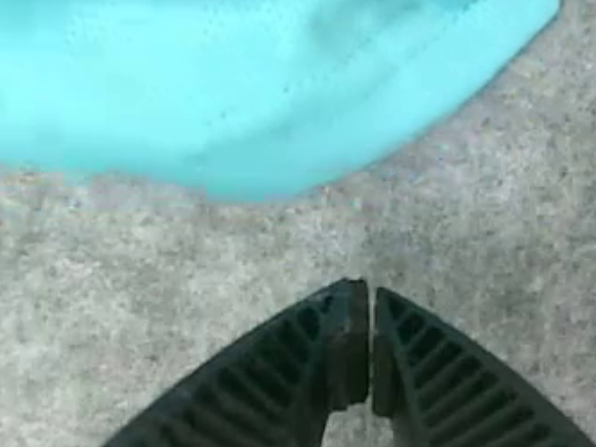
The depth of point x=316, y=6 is 0.13m.
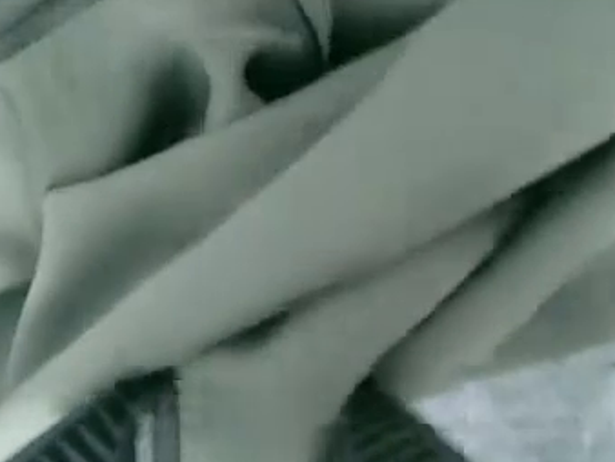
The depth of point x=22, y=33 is 0.15m.
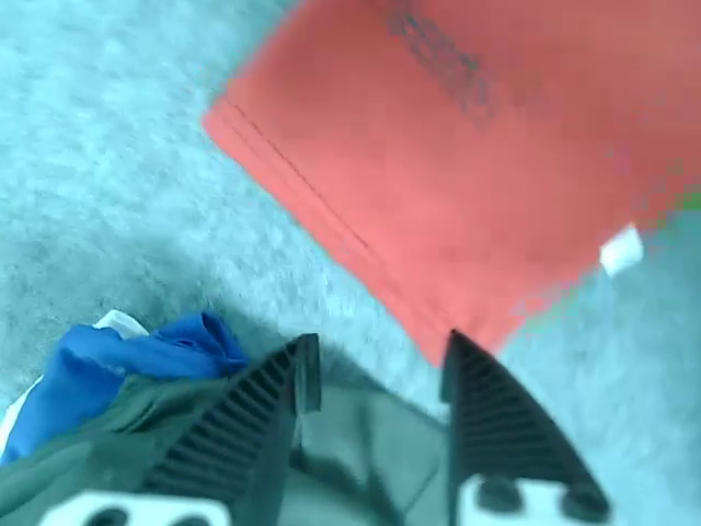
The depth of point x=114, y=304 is 0.25m.
